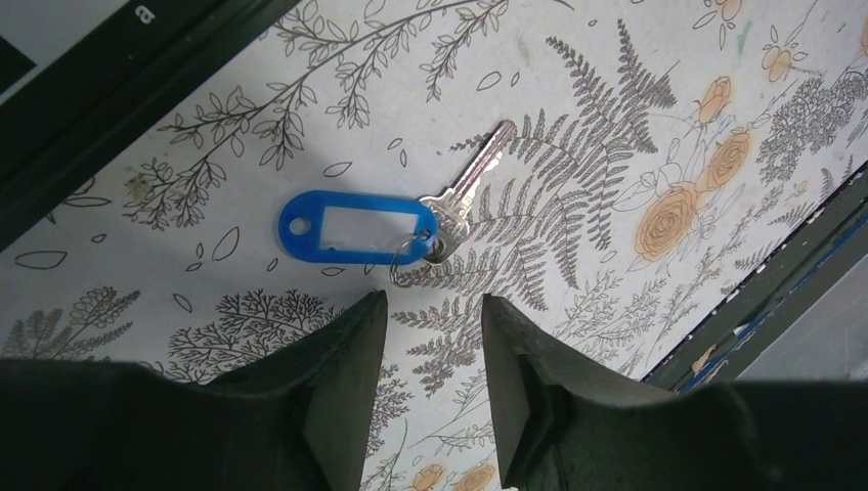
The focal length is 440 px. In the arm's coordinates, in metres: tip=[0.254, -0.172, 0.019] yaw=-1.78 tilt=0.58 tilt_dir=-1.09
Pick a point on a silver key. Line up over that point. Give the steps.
Silver key: at (450, 205)
Going straight down, the gripper lands at: (416, 289)
Offset right in the image: about 0.012 m
Offset up in the image: about 0.030 m
Image right, in the arm's axes = (cos(yaw), sin(yaw)) = (cos(-1.78), sin(-1.78)) = (-0.208, -0.978)
Image up, in the arm's axes = (-sin(yaw), cos(yaw)) = (0.978, -0.208)
Move = offset right * image right + offset up * image up = 0.012 * (-0.208, -0.978) + 0.030 * (0.978, -0.208) = (0.027, -0.018) m
Goal = tip + move = (0.254, -0.172) + (0.027, -0.018) = (0.281, -0.190) m
Length of the move = sqrt(0.027^2 + (-0.018)^2) = 0.032 m
Lined up before the move (within 0.02 m)? 0.032 >= 0.02, so no
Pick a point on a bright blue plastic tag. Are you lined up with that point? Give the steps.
Bright blue plastic tag: at (305, 210)
Going straight down, the gripper lands at: (416, 289)
Offset right in the image: about -0.035 m
Offset up in the image: about 0.039 m
Image right, in the arm's axes = (cos(yaw), sin(yaw)) = (cos(-1.78), sin(-1.78)) = (-0.208, -0.978)
Image up, in the arm's axes = (-sin(yaw), cos(yaw)) = (0.978, -0.208)
Move = offset right * image right + offset up * image up = -0.035 * (-0.208, -0.978) + 0.039 * (0.978, -0.208) = (0.045, 0.026) m
Goal = tip + move = (0.254, -0.172) + (0.045, 0.026) = (0.299, -0.146) m
Length of the move = sqrt(0.045^2 + 0.026^2) = 0.052 m
Lined up (within 0.02 m)? 0.052 >= 0.02, so no
